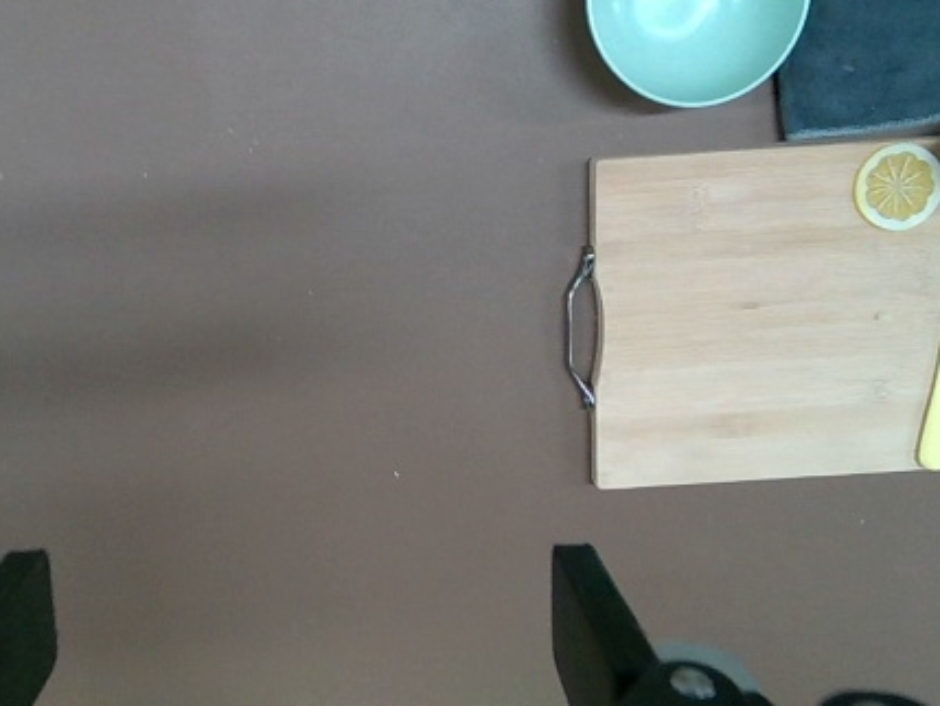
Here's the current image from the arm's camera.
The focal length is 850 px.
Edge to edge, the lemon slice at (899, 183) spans 5.8 cm.
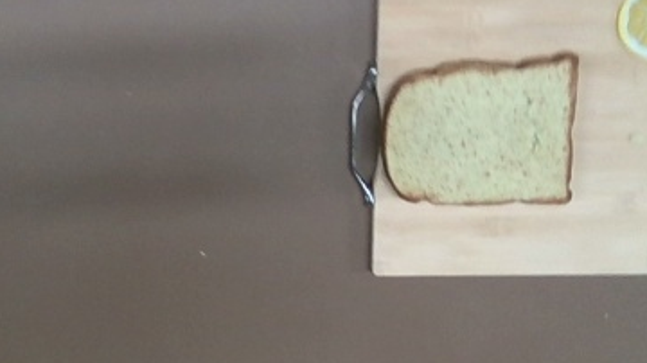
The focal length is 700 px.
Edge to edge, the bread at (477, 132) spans 14.0 cm.
